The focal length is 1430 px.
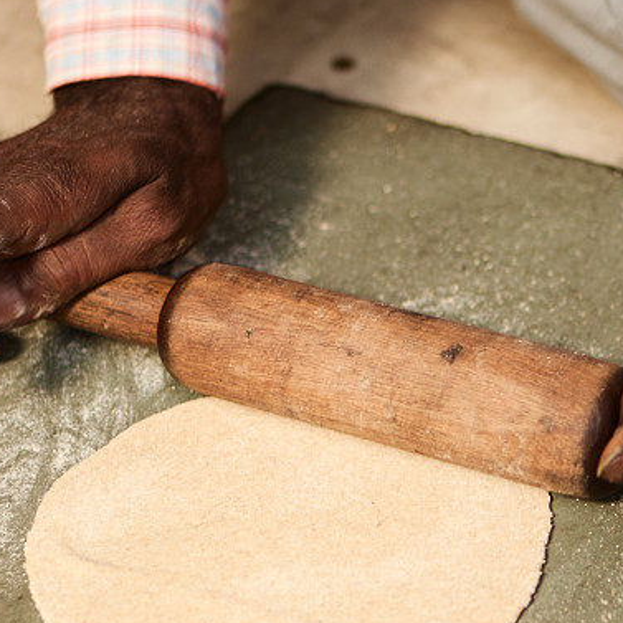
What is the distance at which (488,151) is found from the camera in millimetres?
1957

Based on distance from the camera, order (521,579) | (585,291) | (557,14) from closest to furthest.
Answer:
1. (521,579)
2. (585,291)
3. (557,14)

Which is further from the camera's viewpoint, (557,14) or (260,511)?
(557,14)

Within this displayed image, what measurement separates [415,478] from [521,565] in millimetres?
151

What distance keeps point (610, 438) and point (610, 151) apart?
917 millimetres

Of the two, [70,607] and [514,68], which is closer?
[70,607]

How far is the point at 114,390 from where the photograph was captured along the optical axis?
1.60 metres

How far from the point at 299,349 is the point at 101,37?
50 centimetres

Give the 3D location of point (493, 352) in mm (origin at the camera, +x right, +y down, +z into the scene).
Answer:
(181, 41, 1420)

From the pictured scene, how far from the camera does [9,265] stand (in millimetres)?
1525

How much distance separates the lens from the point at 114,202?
1.59m

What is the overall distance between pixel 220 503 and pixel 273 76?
44.3 inches

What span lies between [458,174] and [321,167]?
186 millimetres

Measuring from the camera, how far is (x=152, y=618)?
1314 mm

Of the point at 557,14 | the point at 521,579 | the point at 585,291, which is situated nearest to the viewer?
the point at 521,579

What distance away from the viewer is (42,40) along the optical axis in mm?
2454

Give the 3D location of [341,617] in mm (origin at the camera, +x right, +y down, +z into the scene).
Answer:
(27, 279, 1304)

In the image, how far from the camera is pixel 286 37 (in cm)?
250

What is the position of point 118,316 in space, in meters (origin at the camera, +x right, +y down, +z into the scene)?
(-0.21, 0.01, 1.58)

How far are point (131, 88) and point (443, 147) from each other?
479 mm

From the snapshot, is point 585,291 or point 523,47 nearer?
point 585,291

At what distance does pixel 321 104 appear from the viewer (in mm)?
2080

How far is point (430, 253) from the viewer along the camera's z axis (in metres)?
1.77
